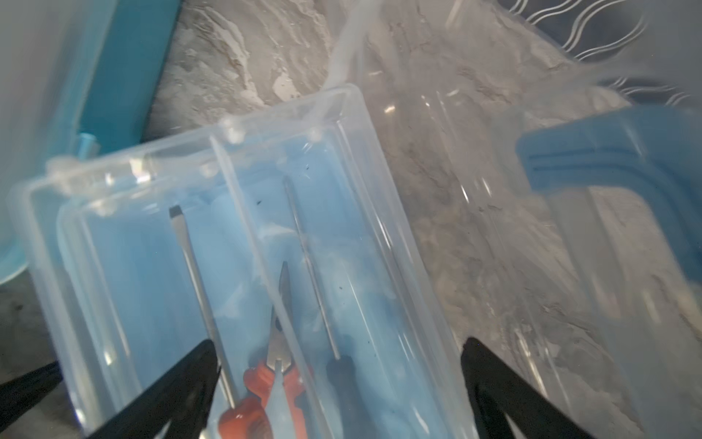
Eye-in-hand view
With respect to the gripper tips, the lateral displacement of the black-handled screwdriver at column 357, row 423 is twelve millimetres to the right.
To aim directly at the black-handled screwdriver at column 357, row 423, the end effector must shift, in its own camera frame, down.
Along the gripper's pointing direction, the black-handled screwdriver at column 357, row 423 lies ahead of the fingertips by fifty-one millimetres.
